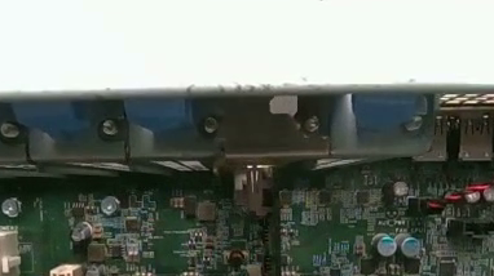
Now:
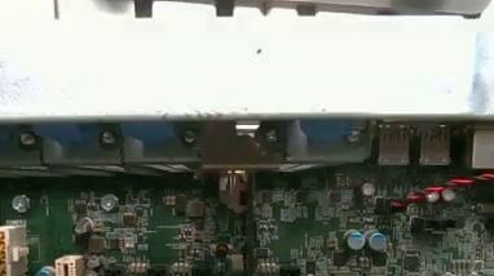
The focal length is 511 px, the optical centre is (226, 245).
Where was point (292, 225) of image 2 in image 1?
[314, 228]
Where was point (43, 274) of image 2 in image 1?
out of view
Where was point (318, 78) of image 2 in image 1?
[404, 35]
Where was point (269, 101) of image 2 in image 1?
[336, 68]
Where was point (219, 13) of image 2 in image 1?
out of view
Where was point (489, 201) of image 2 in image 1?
out of view
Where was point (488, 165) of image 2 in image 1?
out of view
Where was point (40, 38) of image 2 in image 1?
out of view
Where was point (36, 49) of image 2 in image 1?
out of view
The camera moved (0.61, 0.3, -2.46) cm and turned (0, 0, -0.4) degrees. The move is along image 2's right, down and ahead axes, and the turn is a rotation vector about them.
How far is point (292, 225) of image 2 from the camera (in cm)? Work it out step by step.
Match in image 1: (314, 228)
Lens distortion: small
Without the rotation = (314, 228) rotated by (0, 0, 0.4) degrees = (314, 229)
Parallax in x = 314 − 292 = 22 px
Pixels from centre = 314 − 226 = 88 px
Depth = (focal length × move right − pixels from centre × move ahead) / parallax = (511 × 0.61 − 88 × (-2.46)) / 22 = (311.71 − (-216.48)) / 22 = 528.19 / 22 = 24.0 cm
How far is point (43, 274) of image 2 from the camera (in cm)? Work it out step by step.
Match in image 1: out of view, so can't triangulate
Estimated depth ≈ 23.5 cm
